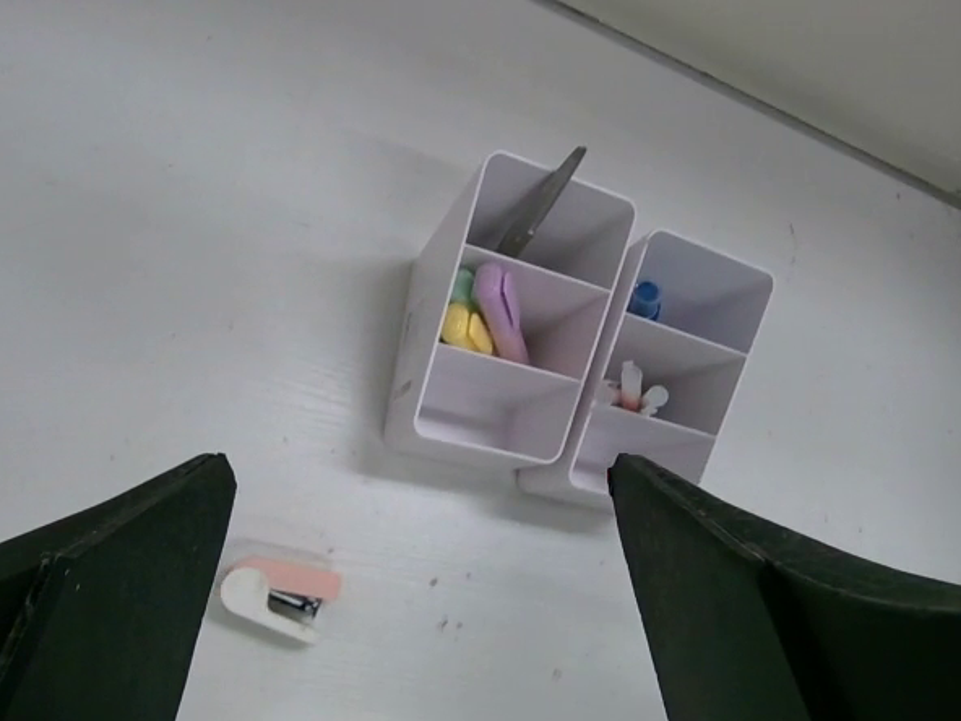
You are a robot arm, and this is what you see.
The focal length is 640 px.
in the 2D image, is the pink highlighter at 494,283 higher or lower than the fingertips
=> Higher
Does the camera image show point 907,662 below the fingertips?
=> Yes
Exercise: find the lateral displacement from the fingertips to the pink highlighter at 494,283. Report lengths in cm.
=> Right: 3.2 centimetres
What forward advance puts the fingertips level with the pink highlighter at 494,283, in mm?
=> About 177 millimetres
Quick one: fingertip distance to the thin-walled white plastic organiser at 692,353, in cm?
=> About 30.3 centimetres
